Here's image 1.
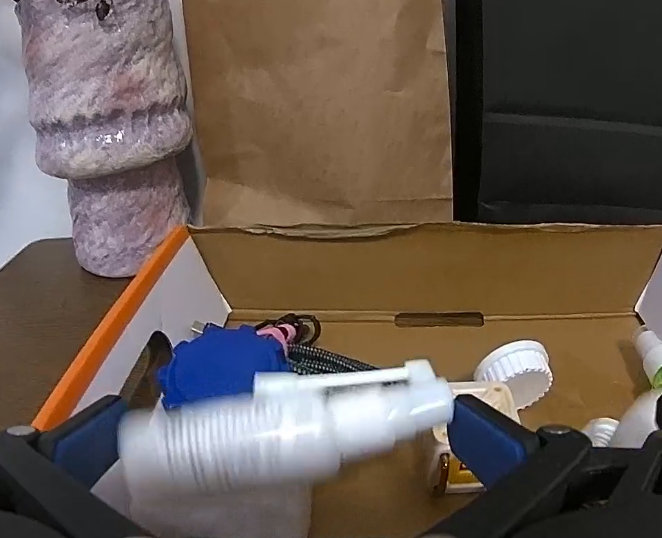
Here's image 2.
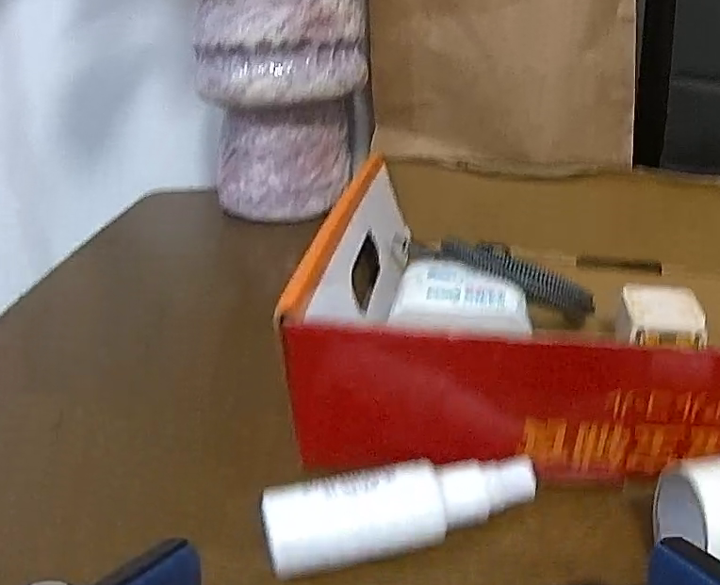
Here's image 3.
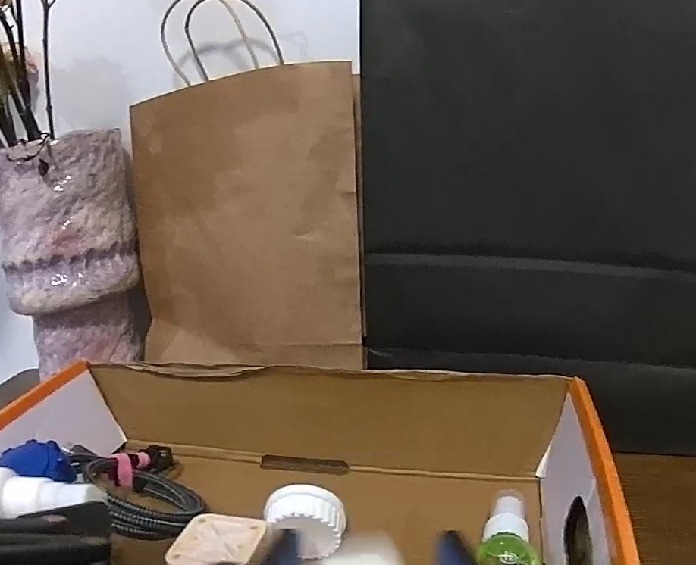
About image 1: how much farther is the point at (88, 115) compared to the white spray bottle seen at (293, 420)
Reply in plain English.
The point at (88, 115) sits deeper in the scene than the white spray bottle seen at (293, 420), by 0.198 meters.
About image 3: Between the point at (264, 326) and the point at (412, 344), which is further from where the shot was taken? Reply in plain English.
Of the pair the point at (412, 344) and the point at (264, 326), the one farther out is the point at (264, 326).
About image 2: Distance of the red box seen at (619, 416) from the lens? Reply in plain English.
From the lens, the red box seen at (619, 416) is about 0.241 meters away.
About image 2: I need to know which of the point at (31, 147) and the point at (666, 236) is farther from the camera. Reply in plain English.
Comparing how far the point at (31, 147) and the point at (666, 236) are from the camera, the farther is the point at (31, 147).
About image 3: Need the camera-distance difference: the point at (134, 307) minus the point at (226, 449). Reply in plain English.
Relative to the camera, the point at (134, 307) is deeper than the point at (226, 449) by 0.144 meters.
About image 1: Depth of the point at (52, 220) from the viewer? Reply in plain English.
Looking through the camera, the point at (52, 220) is about 0.513 meters away.
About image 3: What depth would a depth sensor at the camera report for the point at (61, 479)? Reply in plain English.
Along the camera's viewing axis, the point at (61, 479) is 0.232 meters out.
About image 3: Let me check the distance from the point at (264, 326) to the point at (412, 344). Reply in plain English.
Taking depth into account, the point at (264, 326) and the point at (412, 344) are 0.127 meters apart.
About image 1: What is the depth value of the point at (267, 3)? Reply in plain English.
The point at (267, 3) has a depth from the camera of 0.353 meters.
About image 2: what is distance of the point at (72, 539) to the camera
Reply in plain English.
In camera coordinates, the point at (72, 539) has a depth of 0.248 meters.
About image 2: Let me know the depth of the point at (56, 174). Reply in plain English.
The estimated depth of the point at (56, 174) from the camera is 0.696 meters.
